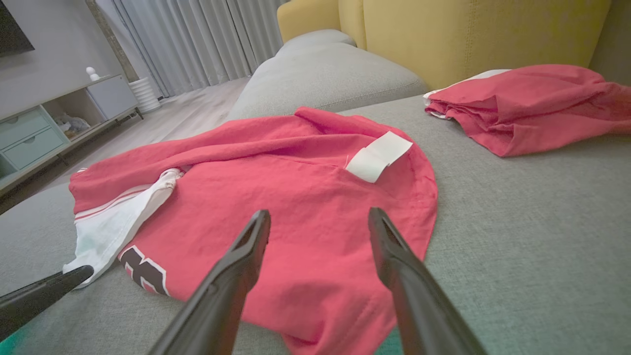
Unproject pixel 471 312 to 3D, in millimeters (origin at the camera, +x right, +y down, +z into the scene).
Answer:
(83, 62, 128)

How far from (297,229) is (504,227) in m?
0.141

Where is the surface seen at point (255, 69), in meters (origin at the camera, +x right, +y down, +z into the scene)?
(-0.854, -1.797, 3.391)

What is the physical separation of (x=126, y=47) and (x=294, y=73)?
3.448 m

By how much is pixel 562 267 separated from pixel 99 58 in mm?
3810

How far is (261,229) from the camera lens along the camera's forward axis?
9.7 centimetres

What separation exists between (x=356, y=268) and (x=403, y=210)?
6.1 centimetres

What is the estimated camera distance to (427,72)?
2.081 ft

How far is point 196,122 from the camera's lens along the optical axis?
6.667ft

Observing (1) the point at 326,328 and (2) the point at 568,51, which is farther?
(2) the point at 568,51

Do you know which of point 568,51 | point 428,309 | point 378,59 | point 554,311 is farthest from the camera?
point 378,59

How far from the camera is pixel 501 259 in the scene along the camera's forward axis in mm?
145

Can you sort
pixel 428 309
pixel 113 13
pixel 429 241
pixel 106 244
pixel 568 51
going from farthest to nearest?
pixel 113 13 → pixel 568 51 → pixel 106 244 → pixel 429 241 → pixel 428 309

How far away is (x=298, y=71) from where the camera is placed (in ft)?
2.707

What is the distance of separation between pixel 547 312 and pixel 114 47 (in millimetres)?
3874

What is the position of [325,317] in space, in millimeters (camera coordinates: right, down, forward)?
(5, 62, 126)

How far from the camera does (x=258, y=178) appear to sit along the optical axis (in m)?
0.206

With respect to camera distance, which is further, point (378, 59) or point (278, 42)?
point (278, 42)

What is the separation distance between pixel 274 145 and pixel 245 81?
10.982 ft

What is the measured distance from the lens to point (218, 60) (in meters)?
3.318

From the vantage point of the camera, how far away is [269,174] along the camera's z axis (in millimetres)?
209

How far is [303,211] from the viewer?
0.181 meters

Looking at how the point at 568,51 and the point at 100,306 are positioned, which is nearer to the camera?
the point at 100,306
